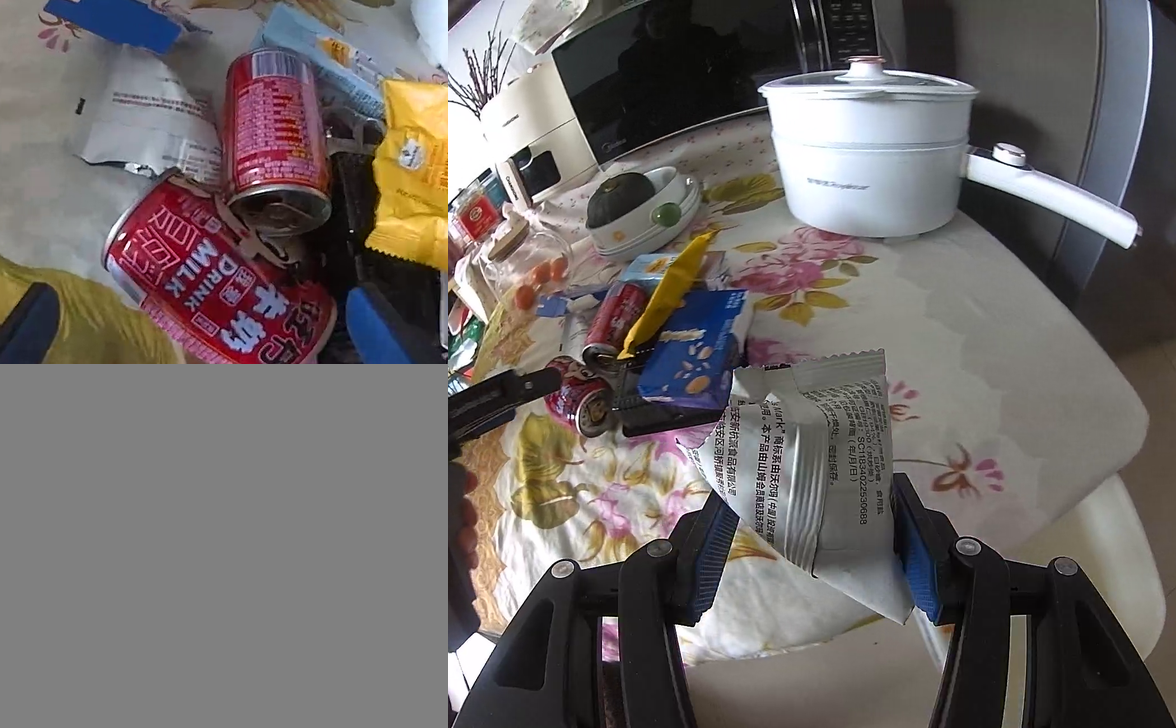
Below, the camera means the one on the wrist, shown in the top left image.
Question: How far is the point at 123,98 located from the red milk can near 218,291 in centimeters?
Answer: 11.1

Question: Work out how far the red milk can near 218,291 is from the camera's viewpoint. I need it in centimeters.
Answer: 12.2

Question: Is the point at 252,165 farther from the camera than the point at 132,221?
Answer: yes

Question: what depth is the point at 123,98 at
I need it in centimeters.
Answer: 18.3

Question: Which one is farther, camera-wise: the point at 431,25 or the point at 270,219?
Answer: point at 431,25

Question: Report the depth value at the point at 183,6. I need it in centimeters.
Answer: 25.7

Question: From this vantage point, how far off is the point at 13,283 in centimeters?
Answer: 14.3

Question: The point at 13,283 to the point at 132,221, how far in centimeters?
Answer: 7.0

